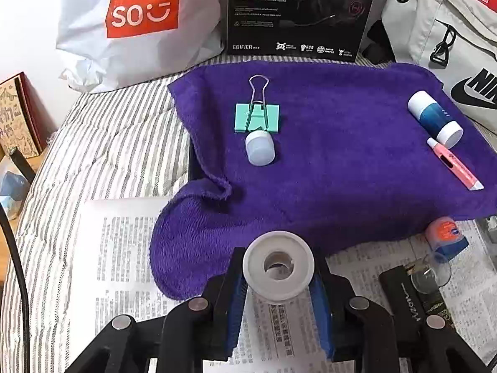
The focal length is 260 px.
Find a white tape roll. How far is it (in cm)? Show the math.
Pixel: (277, 264)
Endpoints: (253, 291), (304, 240)
Apparent size = √((304 - 253)² + (291 - 240)²) = 72 px
Actual size ≈ 2.9 cm
Distance from the camera = focal length × actual size / apparent size = 260 × 2.9 / 72 = 10.5 cm
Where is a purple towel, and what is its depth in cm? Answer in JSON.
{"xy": [354, 173], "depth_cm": 22.1}
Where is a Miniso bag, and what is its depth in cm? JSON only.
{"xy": [140, 11], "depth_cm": 19.3}
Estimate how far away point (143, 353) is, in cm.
6.3
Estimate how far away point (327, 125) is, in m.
0.26
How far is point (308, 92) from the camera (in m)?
0.28
